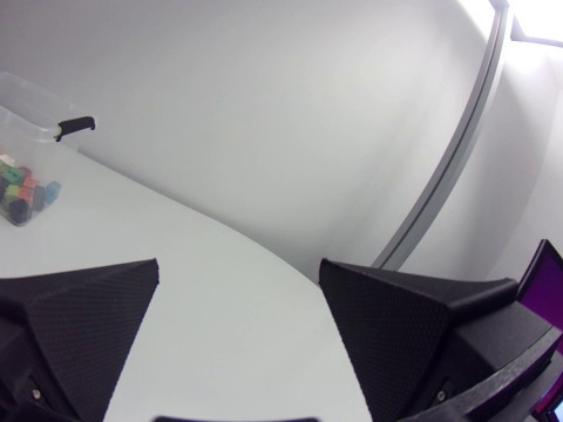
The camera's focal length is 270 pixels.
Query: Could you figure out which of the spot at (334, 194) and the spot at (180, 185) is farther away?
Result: It's the spot at (334, 194).
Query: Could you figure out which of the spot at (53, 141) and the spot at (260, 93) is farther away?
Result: It's the spot at (260, 93).
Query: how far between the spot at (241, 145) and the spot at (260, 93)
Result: Somewhere around 15.2 cm.
